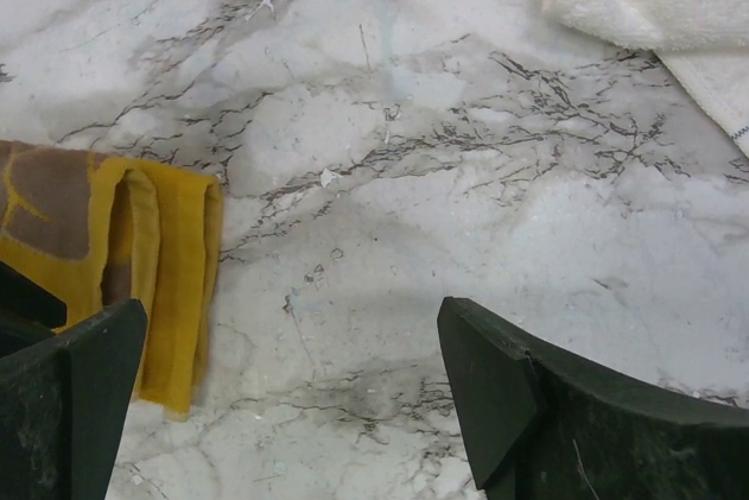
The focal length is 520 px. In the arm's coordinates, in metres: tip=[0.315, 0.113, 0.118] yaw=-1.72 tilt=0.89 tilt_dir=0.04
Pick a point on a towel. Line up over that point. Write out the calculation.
Towel: at (100, 223)
Where the gripper would land: (348, 282)
Error right in the picture ≈ -0.111 m
Error up in the picture ≈ 0.029 m
Picture right, in the arm's axes = (cos(yaw), sin(yaw)) = (cos(-1.72), sin(-1.72)) = (-0.149, -0.989)
Picture up, in the arm's axes = (-sin(yaw), cos(yaw)) = (0.989, -0.149)
Move = error right × picture right + error up × picture up = -0.111 × (-0.149, -0.989) + 0.029 × (0.989, -0.149) = (0.045, 0.105) m
Goal = tip + move = (0.315, 0.113) + (0.045, 0.105) = (0.360, 0.218) m
Length of the move = √(0.045² + 0.105²) = 0.114 m
Lined up to begin with (within 0.02 m)? 0.114 ≥ 0.02, so no
